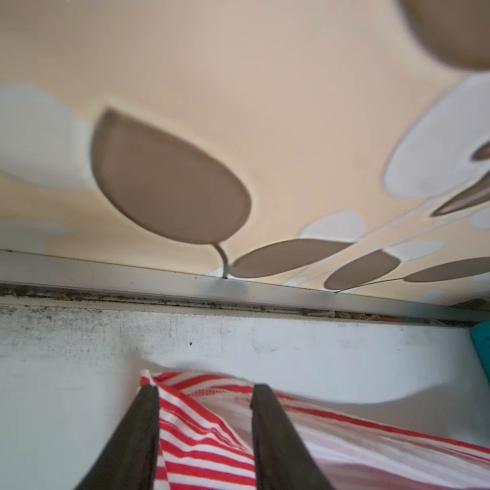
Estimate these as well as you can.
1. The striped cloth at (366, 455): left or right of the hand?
right
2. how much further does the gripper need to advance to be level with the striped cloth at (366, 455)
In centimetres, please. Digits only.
5.9
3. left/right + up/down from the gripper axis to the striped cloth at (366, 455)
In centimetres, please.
right 12.7, then down 14.5
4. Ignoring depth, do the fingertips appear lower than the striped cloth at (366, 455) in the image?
no
